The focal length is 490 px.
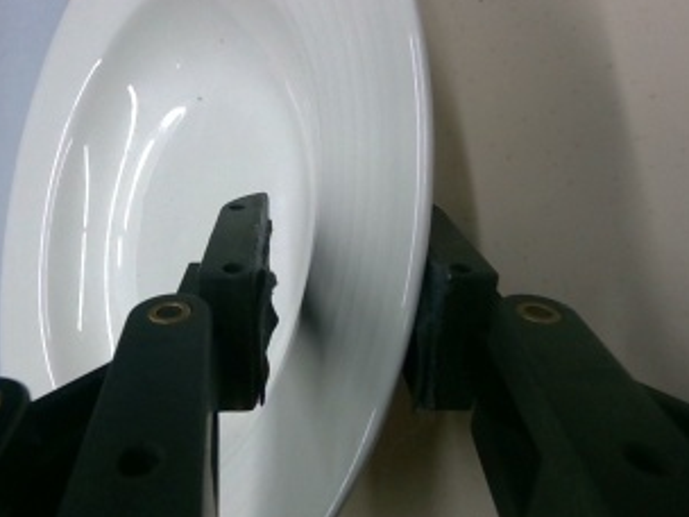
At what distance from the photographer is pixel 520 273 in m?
0.098

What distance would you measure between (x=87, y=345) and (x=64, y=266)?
0.034 m

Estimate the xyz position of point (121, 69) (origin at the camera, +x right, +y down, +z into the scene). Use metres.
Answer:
(-0.084, -0.072, 0.176)

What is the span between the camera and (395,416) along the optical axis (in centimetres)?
11.3

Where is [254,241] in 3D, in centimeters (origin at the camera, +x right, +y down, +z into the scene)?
(-1.6, -0.3, 8.8)

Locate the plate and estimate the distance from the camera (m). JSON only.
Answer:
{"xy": [189, 168], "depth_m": 0.168}

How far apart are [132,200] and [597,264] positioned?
0.162m

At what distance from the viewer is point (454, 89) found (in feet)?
0.360

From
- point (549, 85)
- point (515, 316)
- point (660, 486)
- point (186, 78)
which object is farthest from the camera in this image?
point (186, 78)

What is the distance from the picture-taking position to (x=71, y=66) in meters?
0.181

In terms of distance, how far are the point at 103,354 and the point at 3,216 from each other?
23.5cm

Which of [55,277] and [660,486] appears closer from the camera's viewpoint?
[660,486]

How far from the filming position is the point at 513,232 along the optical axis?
0.099m

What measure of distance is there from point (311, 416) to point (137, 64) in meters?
0.149

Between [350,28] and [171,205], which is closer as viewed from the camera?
[350,28]

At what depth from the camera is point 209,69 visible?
0.161m

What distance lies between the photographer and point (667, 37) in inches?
3.39

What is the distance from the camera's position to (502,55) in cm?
10.4
